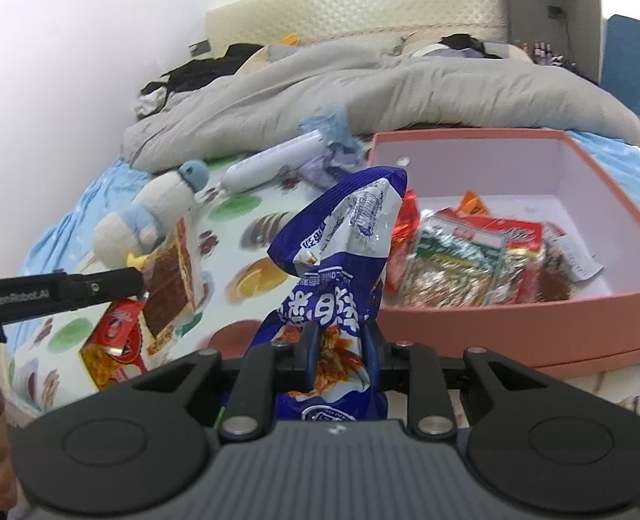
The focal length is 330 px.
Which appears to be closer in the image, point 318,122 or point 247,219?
point 247,219

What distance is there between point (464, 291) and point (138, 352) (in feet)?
0.950

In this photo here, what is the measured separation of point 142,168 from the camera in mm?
896

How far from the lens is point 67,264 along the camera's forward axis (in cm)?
62.2

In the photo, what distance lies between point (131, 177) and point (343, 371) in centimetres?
101.8

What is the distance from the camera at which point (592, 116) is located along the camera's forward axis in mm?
539

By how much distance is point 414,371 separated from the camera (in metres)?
0.080

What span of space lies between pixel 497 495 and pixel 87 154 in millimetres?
1944

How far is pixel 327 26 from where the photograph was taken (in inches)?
61.96

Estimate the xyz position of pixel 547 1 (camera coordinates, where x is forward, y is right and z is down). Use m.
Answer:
(1.158, 1.329, -1.535)

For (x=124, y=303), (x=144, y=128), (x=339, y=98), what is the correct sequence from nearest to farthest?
(x=124, y=303) → (x=339, y=98) → (x=144, y=128)

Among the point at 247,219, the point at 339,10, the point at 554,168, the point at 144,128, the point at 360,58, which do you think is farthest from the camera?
the point at 339,10

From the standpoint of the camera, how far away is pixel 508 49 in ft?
3.937

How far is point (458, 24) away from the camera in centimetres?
142.3

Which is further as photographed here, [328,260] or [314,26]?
[314,26]

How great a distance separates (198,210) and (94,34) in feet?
5.470

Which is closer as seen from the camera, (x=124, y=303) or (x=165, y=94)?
(x=124, y=303)

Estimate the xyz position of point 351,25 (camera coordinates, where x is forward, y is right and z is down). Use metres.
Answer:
(1.556, 0.160, -1.335)

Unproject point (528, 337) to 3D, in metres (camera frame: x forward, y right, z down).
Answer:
(0.207, 0.153, 0.059)

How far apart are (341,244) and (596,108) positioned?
0.842 meters

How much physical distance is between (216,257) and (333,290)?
41.1cm

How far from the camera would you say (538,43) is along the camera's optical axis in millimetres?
1363

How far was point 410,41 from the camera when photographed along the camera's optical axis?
1.496 m
